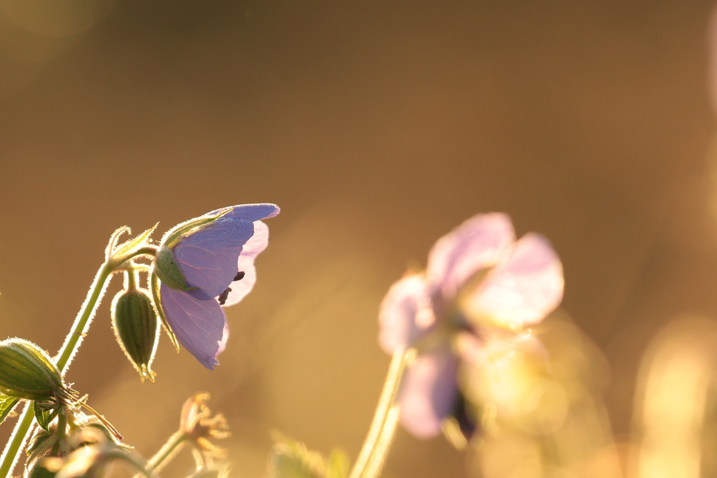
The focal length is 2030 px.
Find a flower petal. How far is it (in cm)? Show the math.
Position in the image: (218, 247)
Edge pixels: (187, 281), (260, 203)
Size in pixels = sqrt((260 - 187)^2 + (281 - 203)^2) = 107 px
True size: about 1.3 cm
Depth = focal length * true size / size in pixels = 2030 * 1.3 / 107 = 24.7 cm
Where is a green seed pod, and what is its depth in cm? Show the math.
Position in the image: (136, 328)
Edge pixels: (127, 290), (147, 379)
Size in pixels = sqrt((147 - 127)^2 + (379 - 290)^2) = 91 px
True size: about 1.1 cm
Depth = focal length * true size / size in pixels = 2030 * 1.1 / 91 = 24.5 cm
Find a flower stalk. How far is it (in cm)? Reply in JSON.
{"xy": [378, 433], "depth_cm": 24.9}
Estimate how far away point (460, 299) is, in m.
0.273
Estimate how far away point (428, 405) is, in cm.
26.4
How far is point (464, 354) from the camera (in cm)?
27.0
